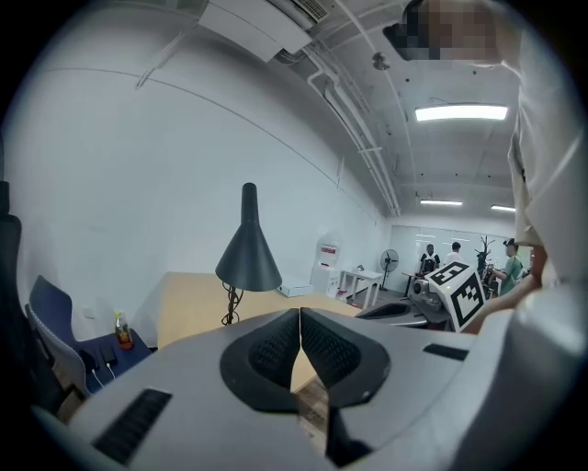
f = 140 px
(1) Depth order question: does the surface at (291,293) come after the cone near (247,261) going away from the camera? (Y/N)
Solution: Y.
(2) the depth at the surface at (348,174)?
Solution: Roughly 2.38 meters.
(3) With the surface at (209,137) as zero, what's the depth of the surface at (280,197)?
Solution: Roughly 0.55 meters.
